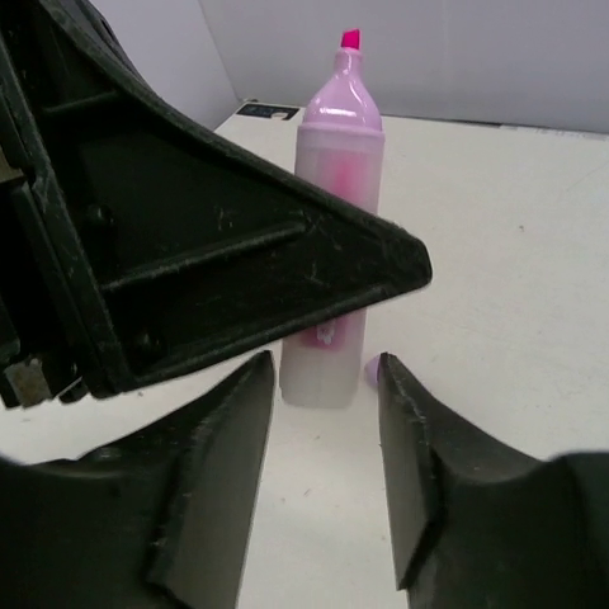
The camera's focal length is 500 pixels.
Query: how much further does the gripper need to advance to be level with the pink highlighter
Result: 1.4 in
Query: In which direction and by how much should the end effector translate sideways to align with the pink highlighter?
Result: 0.2 in right
